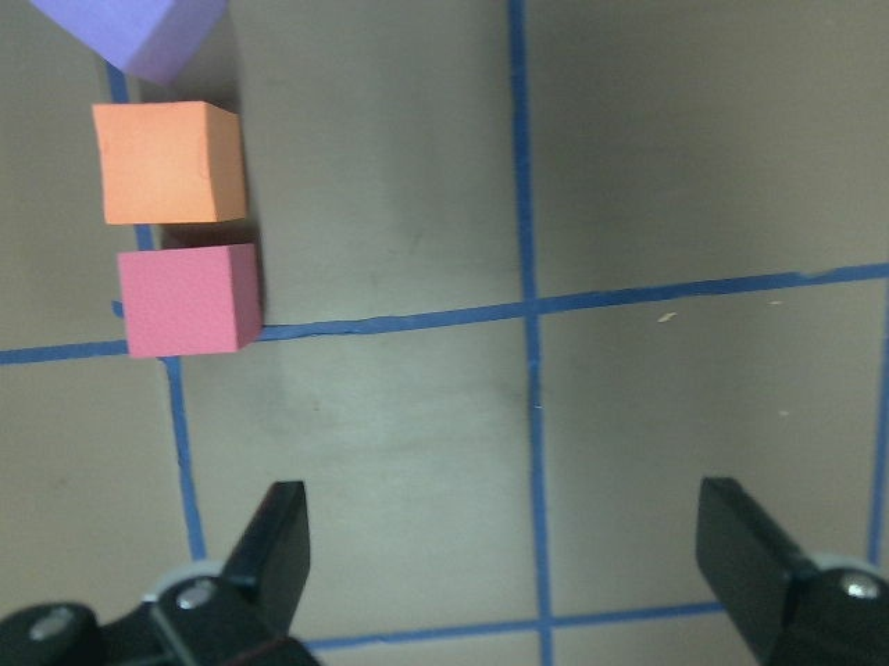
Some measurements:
delta to the purple block near 146,38 (gripper frame) (cm; positive means right and down and forward): [-17.3, -14.9, 19.9]
gripper lateral delta to the orange block near 171,156 (cm; positive means right): -16.6
the orange block near 171,156 z distance from camera (cm): 34.1
gripper-frame up/down to the orange block near 171,156 (cm; positive means down): -9.1
